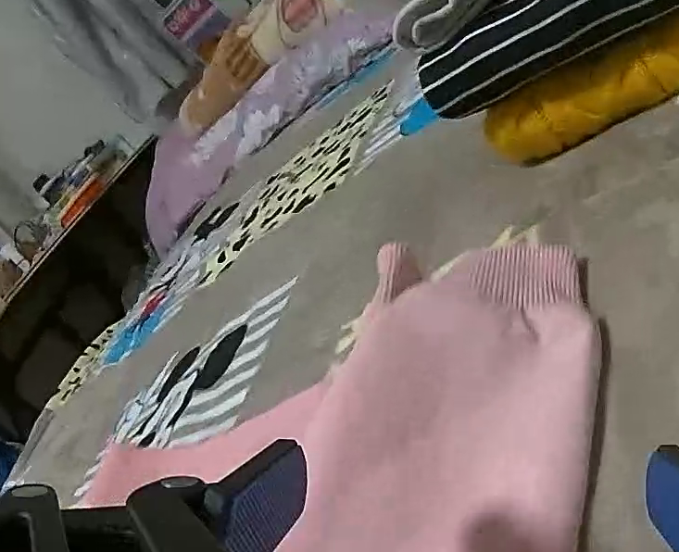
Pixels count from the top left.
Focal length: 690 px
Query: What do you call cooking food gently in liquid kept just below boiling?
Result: Simmering
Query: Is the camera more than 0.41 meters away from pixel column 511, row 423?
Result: no
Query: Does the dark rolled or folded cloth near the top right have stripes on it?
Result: Yes, light stripes.
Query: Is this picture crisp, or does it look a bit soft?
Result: It looks a bit soft and grainy, especially in the background.
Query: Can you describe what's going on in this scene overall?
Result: A tilted view shows a bed with a patterned greyish-brown cover and a pink knit garment lying in front of the gripper. More folded or rolled textiles sit toward the top right, and pillows are at the far end. Off to the left, a dark piece of furniture has assorted small items on top.
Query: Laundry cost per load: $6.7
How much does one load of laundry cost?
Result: $6.7
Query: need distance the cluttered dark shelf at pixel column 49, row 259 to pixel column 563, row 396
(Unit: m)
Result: The distance is about 1.706 meters.
